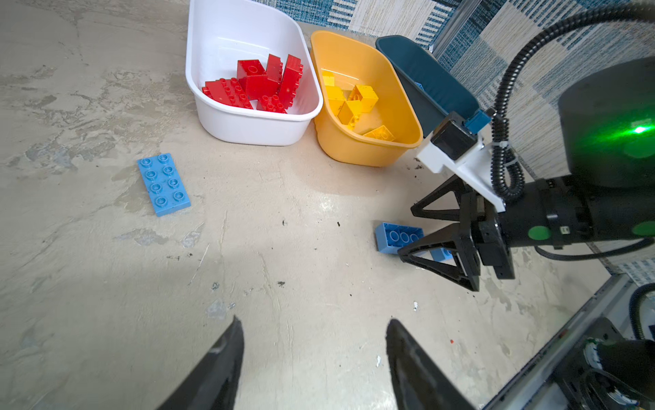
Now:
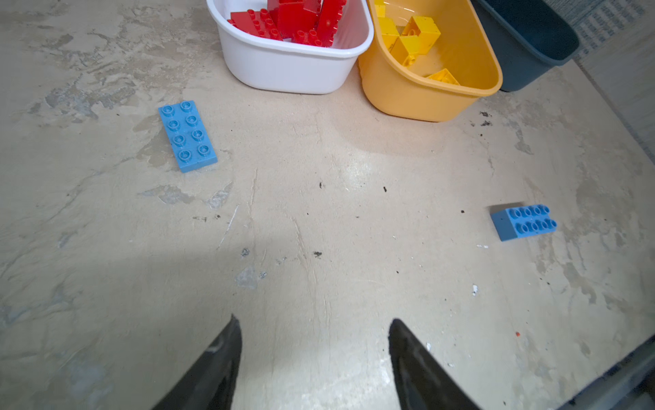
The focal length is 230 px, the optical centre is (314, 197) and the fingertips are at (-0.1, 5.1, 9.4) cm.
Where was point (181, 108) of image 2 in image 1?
[159, 160]
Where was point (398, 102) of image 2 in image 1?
[346, 153]
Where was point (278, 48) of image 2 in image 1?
[245, 114]
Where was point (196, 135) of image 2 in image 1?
[172, 183]
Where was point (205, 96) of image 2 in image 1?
[180, 149]
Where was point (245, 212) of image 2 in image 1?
[216, 249]
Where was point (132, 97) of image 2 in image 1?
[111, 150]
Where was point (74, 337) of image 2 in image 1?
[42, 380]
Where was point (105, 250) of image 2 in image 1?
[80, 292]
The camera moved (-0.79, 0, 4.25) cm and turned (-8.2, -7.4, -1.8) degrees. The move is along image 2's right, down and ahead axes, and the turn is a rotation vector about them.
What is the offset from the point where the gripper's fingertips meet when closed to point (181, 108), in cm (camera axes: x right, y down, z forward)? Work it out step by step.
Same point in image 1: (159, 160)
Lens distortion: small, but non-square pixels can throw off triangulation
Depth ≈ 21.4 cm
Right of the camera ≈ -12.4 cm
Down from the camera ≈ -7.8 cm
Offset = (right, down, depth) − fingertips = (-12.4, -7.8, 21.4) − (-0.1, 5.1, 9.4) = (-12.3, -12.9, 12.0) cm
Would the fingertips close on that exact spot? no
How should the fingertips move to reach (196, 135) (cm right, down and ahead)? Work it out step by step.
Same point in image 1: (172, 183)
Lens distortion: small
With the camera's turn undone = (172, 183) rotated by (8.2, 7.4, 1.8) degrees = (209, 148)
Parallax in x = 209 − 196 = 13 px
Pixels from centre = 209 − 314 = -105 px
Depth = (focal length × move right − pixels from centre × move ahead) ÷ parallax = (230 × (-0.79) − (-105) × 4.25) ÷ 13 = (-181.7 − (-446.25)) ÷ 13 = 264.55 ÷ 13 = 20.4 cm
Right of the camera ≈ -10.5 cm
Down from the camera ≈ -5.1 cm
Offset = (right, down, depth) − fingertips = (-10.5, -5.1, 20.4) − (-0.1, 5.1, 9.4) = (-10.4, -10.2, 11.0) cm
Would the fingertips close on that exact spot? no
